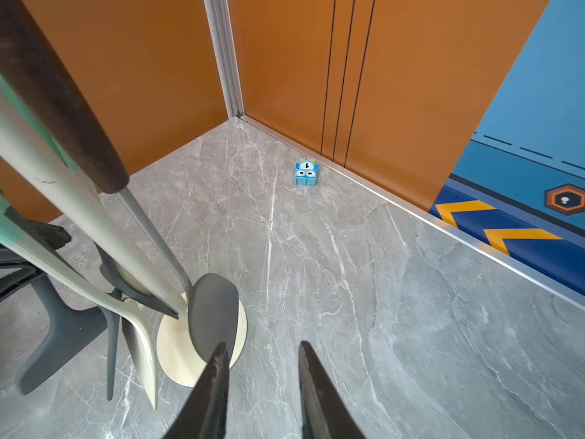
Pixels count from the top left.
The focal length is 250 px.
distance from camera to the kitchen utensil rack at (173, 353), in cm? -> 34.8
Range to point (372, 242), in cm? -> 47.3
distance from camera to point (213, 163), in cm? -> 61.9
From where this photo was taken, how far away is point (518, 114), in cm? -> 36.8
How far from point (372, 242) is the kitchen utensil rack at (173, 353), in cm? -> 37.3
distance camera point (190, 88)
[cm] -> 65.5
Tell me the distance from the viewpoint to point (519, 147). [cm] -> 38.8
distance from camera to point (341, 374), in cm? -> 34.3
